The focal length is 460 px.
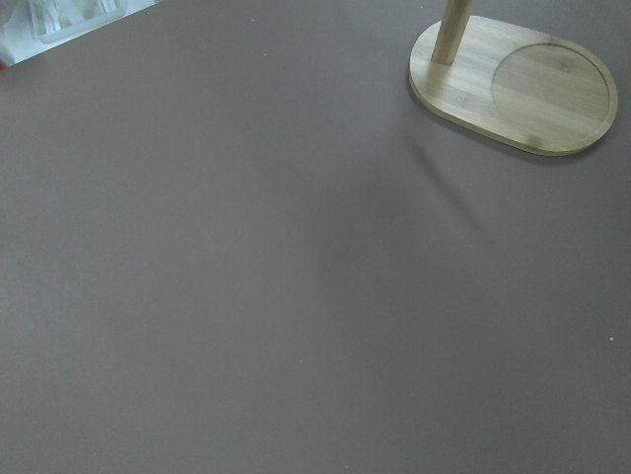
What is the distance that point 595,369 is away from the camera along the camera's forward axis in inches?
15.99

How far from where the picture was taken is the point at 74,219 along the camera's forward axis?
1.548 ft

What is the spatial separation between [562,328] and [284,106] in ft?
1.156

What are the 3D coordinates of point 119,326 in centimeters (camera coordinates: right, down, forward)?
(-18.7, 8.3, 43.8)

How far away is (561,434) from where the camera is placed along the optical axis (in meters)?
0.393

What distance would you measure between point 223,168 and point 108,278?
6.23 inches

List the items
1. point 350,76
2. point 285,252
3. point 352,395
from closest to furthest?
point 352,395 → point 285,252 → point 350,76

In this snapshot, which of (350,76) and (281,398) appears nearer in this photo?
(281,398)

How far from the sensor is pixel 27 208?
1.568ft

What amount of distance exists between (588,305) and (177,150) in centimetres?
43.2

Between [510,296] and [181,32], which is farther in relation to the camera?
[181,32]

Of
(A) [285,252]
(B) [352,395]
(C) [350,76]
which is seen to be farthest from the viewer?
(C) [350,76]

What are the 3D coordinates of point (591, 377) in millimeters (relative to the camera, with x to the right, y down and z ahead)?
(243, 122, 404)

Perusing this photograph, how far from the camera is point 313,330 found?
1.405ft

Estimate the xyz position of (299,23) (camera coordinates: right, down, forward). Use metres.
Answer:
(-0.019, -0.248, 0.526)

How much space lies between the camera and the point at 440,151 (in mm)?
473

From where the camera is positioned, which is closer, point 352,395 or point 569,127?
point 352,395

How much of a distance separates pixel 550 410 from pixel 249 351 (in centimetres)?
27.1

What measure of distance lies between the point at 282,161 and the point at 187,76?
6.00 inches

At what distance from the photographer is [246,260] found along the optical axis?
0.451 meters

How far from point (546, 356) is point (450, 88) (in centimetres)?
28.2

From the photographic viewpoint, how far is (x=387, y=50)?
50.9 cm

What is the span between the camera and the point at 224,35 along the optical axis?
0.527 meters
